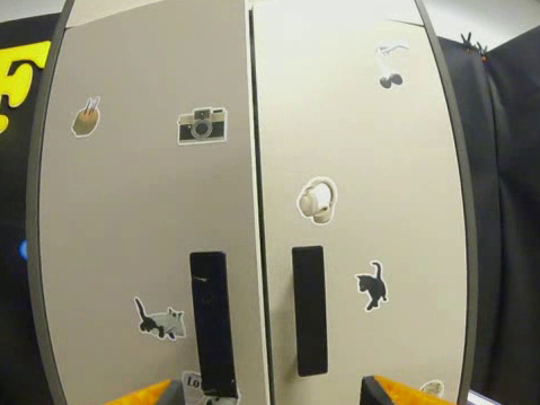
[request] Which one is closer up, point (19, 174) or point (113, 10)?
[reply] point (113, 10)
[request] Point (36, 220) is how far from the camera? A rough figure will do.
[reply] roughly 33cm
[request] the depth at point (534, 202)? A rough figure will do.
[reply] roughly 96cm
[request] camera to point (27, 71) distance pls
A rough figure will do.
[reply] roughly 76cm
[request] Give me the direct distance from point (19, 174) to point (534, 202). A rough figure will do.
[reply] roughly 150cm
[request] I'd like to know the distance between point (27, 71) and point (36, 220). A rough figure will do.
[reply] roughly 72cm
